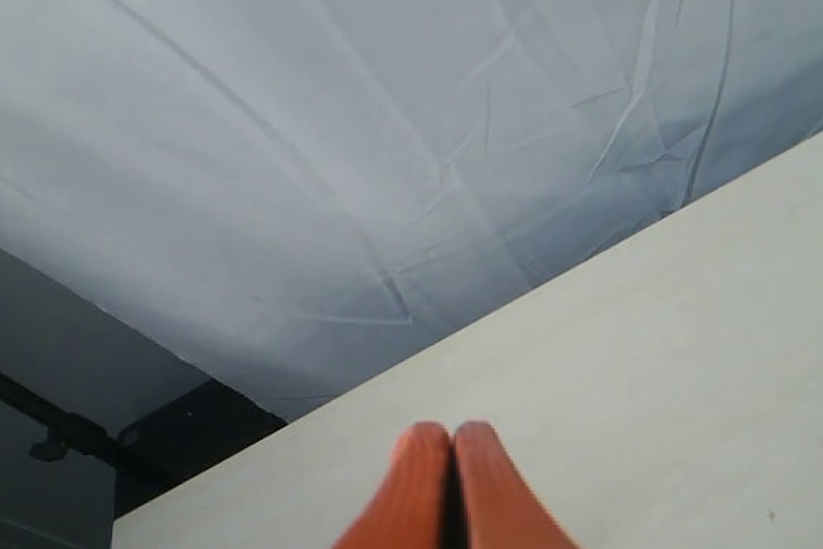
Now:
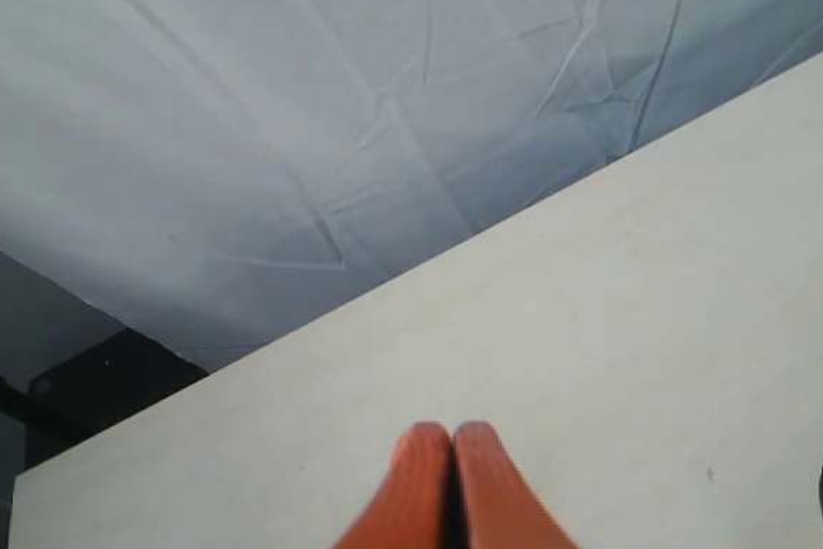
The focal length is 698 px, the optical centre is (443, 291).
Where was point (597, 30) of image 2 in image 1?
[647, 97]
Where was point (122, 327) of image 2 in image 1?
[207, 378]
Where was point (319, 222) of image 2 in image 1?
[388, 281]
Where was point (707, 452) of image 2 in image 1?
[768, 498]
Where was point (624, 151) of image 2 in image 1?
[678, 206]
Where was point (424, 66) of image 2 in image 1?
[484, 136]
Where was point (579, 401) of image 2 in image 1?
[640, 449]
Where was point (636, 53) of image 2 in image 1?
[685, 115]
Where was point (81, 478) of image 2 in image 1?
[173, 522]
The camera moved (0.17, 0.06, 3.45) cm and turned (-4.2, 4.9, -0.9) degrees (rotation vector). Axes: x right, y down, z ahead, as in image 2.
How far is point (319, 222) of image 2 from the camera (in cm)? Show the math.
Match in image 1: (388, 281)
Lens distortion: small
Corrected for the turn = (388, 281) rotated by (4.2, -4.9, 0.9) degrees = (328, 228)
Shift in x = 328 - 319 = 9 px, too small to triangulate
Depth ≈ 60.4 cm
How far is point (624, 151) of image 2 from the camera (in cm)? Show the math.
Match in image 1: (678, 206)
Lens distortion: small
Corrected for the turn = (678, 206) rotated by (4.2, -4.9, 0.9) degrees = (617, 159)
Shift in y = 159 - 151 = 8 px, too small to triangulate
Depth ≈ 64.2 cm
